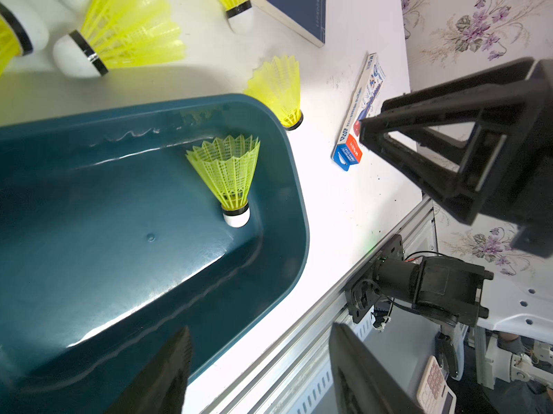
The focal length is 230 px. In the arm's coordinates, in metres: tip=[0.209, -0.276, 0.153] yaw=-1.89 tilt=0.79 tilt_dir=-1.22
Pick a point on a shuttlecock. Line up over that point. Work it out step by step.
Shuttlecock: at (128, 35)
Where the gripper would land: (166, 265)
Gap right in the picture ≈ -0.033 m
Gap up in the picture ≈ 0.154 m
Picture right, in the arm's axes = (cos(yaw), sin(yaw)) = (cos(-1.89), sin(-1.89)) = (-0.314, -0.949)
Picture up, in the arm's axes = (-sin(yaw), cos(yaw)) = (0.949, -0.314)
Move = gap right * picture right + gap up * picture up = -0.033 * (-0.314, -0.949) + 0.154 * (0.949, -0.314) = (0.157, -0.017) m
Target = tip + move = (0.209, -0.276) + (0.157, -0.017) = (0.366, -0.293) m
Distance to move = sqrt(0.157^2 + (-0.017)^2) = 0.158 m
Lined up before the move (within 0.02 m)? 0.158 >= 0.02, so no
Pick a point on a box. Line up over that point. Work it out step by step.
Box: at (347, 154)
Where the gripper would land: (166, 265)
Gap right in the picture ≈ 0.261 m
Gap up in the picture ≈ 0.119 m
Picture right, in the arm's axes = (cos(yaw), sin(yaw)) = (cos(-1.89), sin(-1.89)) = (-0.314, -0.949)
Picture up, in the arm's axes = (-sin(yaw), cos(yaw)) = (0.949, -0.314)
Move = gap right * picture right + gap up * picture up = 0.261 * (-0.314, -0.949) + 0.119 * (0.949, -0.314) = (0.031, -0.285) m
Target = tip + move = (0.209, -0.276) + (0.031, -0.285) = (0.240, -0.561) m
Distance to move = sqrt(0.031^2 + (-0.285)^2) = 0.287 m
Lined up before the move (within 0.02 m)? 0.287 >= 0.02, so no
